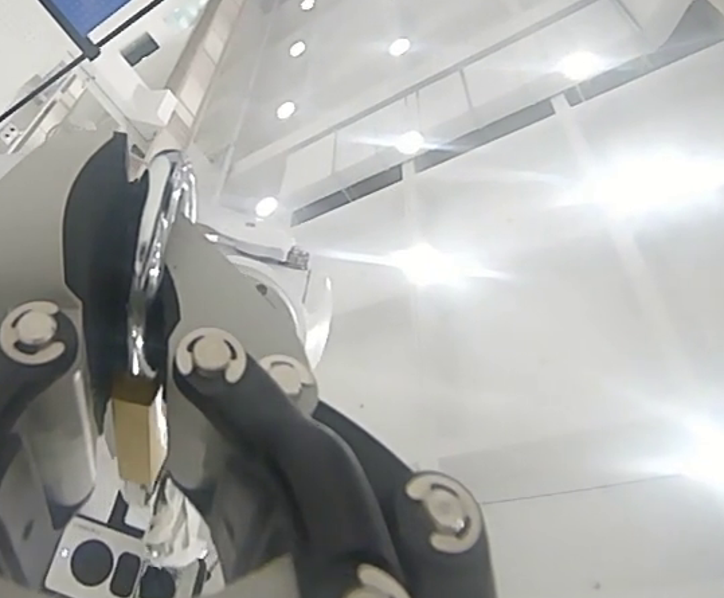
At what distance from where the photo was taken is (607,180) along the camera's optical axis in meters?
5.902

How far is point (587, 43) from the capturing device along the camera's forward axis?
6304 mm

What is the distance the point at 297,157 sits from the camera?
7065 millimetres

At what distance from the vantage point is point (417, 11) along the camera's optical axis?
23.613 feet

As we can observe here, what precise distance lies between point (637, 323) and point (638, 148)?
1.455 metres

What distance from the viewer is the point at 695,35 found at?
236.62 inches

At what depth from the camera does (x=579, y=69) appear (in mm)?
6252

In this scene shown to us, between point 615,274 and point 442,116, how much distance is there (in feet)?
6.871

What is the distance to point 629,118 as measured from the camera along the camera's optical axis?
5.974 meters

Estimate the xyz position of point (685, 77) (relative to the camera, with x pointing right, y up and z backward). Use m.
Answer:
(2.566, 1.801, -5.908)

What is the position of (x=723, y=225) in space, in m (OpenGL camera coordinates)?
(2.564, 0.567, -5.562)

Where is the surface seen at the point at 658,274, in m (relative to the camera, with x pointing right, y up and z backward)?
(2.112, 0.208, -5.567)

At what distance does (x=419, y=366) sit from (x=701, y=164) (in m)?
2.627

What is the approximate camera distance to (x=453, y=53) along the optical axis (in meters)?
6.763

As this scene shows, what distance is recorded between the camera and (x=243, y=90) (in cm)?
759.6
